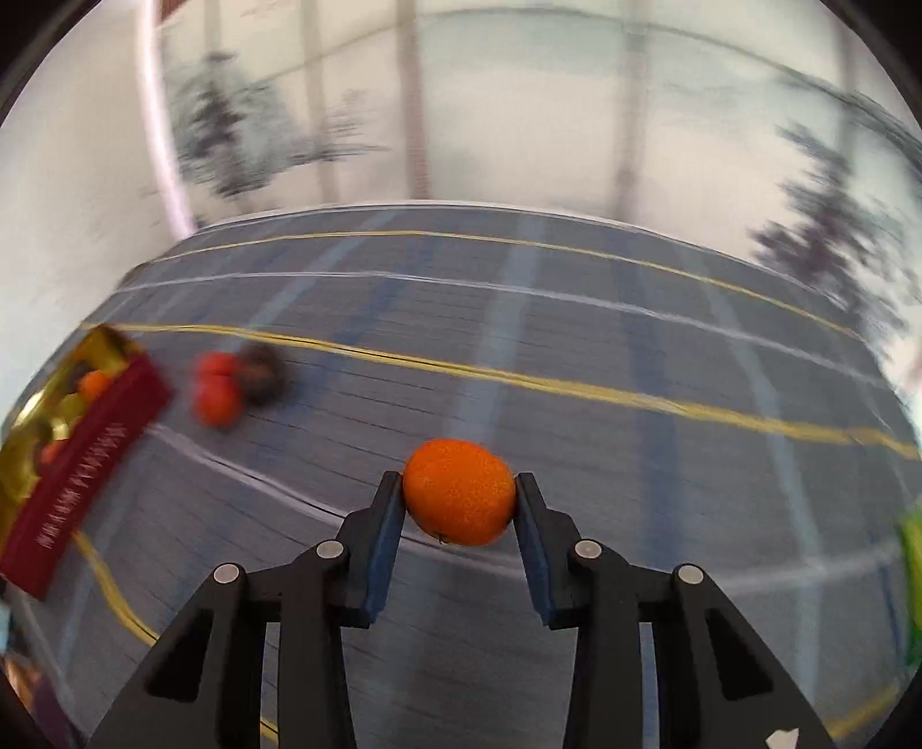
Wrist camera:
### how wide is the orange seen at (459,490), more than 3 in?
No

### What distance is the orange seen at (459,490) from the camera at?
The orange seen at (459,490) sits about 3.8 in away.

